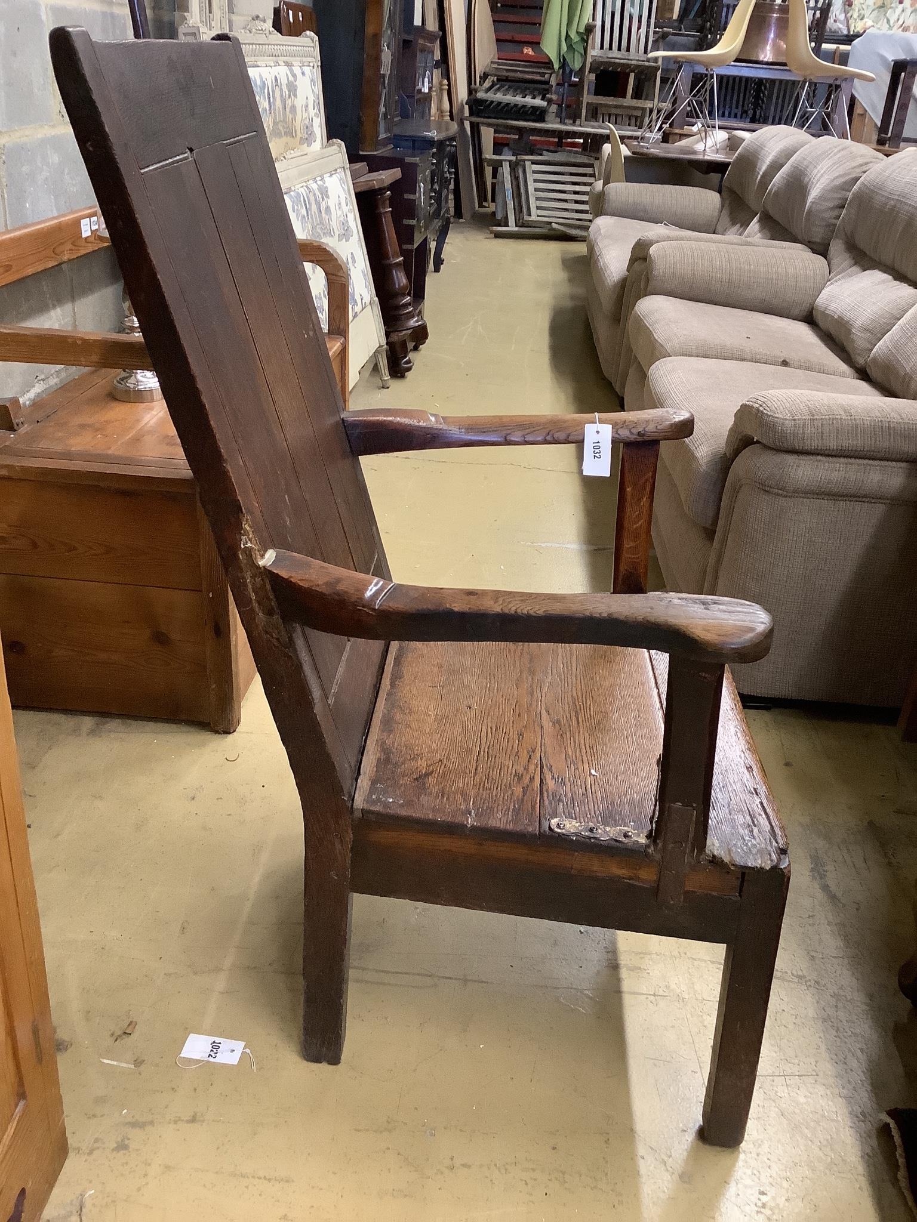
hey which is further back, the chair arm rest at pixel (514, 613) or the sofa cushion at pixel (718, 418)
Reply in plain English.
The sofa cushion is farther.

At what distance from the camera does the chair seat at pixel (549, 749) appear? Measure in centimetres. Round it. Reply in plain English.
The camera is 149 centimetres from the chair seat at pixel (549, 749).

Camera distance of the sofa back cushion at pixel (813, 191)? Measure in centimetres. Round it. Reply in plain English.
Estimated at 348 centimetres.

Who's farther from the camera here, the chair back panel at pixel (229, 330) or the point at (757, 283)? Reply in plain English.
Looks like the point at (757, 283).

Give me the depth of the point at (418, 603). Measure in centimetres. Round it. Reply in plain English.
Depth: 128 centimetres.

